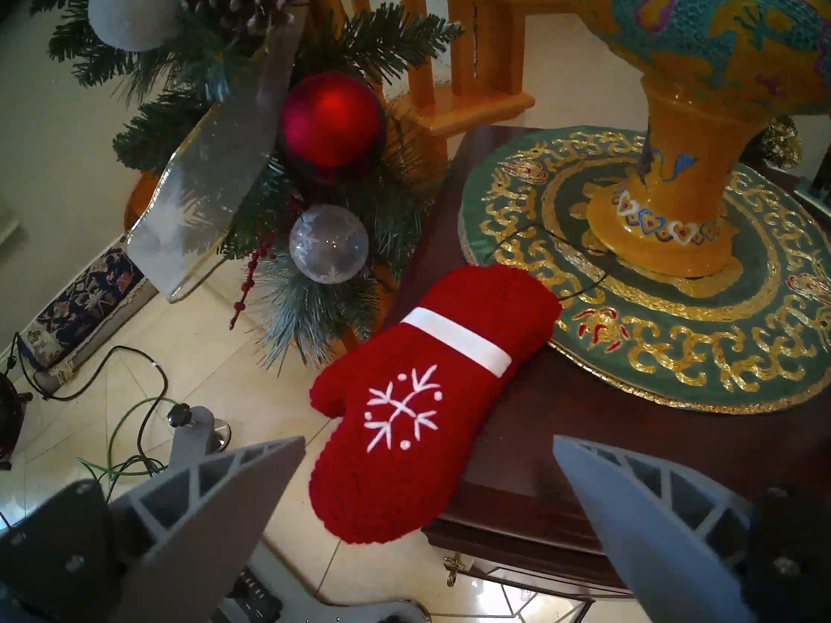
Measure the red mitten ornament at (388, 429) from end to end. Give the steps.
Actual span: about 12.3 cm
Opposite edges: (327, 529), (489, 267)
Apparent span = sqrt((489 - 327)^2 + (529 - 267)^2) = 308 px
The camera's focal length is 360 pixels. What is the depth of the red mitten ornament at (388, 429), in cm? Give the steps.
Depth = focal length * actual span / apparent span = 360 * 12.3 / 308 = 14.4 cm
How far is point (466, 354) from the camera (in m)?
0.142
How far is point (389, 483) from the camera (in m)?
0.122
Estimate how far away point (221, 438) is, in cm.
89.5
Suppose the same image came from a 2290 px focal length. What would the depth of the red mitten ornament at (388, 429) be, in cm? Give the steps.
Depth = focal length * actual span / apparent span = 2290 * 12.3 / 308 = 91.5 cm
